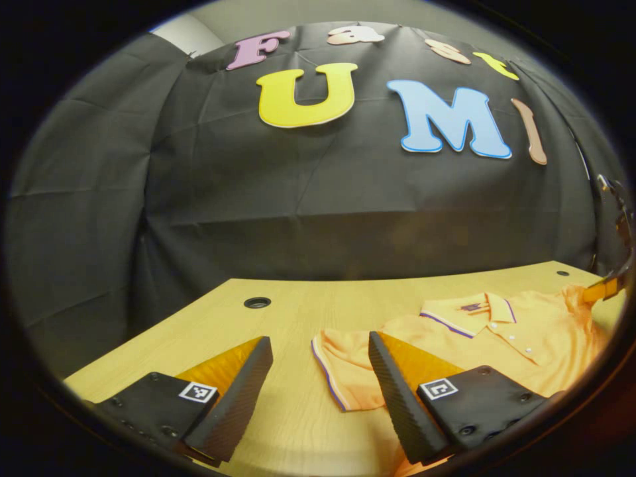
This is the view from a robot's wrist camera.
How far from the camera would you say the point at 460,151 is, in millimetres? 488 mm
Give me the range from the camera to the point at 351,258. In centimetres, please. 59.1 cm
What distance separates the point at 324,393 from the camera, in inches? 6.7 in
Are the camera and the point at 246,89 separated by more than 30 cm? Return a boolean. true
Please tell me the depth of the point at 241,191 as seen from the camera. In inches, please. 23.7 in
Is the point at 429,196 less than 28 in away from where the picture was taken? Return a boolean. true
